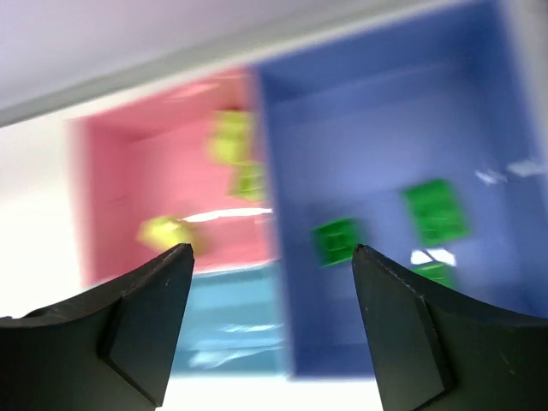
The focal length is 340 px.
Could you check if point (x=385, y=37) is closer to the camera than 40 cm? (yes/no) yes
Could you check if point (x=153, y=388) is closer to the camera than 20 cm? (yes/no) yes
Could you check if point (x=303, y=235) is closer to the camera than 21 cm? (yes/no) no
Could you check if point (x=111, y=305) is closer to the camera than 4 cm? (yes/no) no
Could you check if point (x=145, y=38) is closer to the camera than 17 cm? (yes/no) no
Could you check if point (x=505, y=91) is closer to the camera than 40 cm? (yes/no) yes
